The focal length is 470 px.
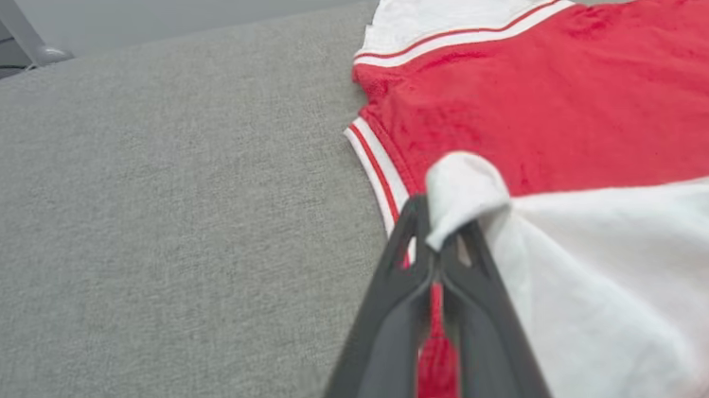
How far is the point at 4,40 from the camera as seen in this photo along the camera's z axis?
1175 millimetres

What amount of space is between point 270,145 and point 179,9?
42.1 cm

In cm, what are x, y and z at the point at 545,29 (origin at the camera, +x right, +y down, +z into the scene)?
(12.6, -11.2, 28.6)

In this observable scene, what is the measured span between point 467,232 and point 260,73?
0.258m

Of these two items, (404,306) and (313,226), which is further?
(313,226)

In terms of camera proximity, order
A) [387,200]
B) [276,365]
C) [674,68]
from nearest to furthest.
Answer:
[276,365]
[387,200]
[674,68]

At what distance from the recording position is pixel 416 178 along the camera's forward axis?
0.225 meters

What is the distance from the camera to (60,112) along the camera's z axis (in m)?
0.327

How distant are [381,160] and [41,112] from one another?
0.243m

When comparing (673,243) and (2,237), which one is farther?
(2,237)

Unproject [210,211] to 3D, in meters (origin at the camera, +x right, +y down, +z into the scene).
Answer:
(-0.071, 0.006, 0.245)

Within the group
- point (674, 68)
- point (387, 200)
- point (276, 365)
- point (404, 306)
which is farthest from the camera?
point (674, 68)

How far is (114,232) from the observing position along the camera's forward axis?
24.8cm

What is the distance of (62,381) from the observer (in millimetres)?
205

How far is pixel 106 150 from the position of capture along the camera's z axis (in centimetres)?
28.8

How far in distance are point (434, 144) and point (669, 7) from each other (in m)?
0.213

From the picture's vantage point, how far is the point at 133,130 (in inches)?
11.63

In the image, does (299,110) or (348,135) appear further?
(299,110)

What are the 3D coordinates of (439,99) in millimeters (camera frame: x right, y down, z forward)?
(48, -56, 252)

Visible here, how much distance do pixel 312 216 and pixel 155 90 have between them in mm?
165

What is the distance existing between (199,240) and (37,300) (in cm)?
7.6

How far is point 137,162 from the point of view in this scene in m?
0.277

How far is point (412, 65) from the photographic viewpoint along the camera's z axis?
27.7 centimetres
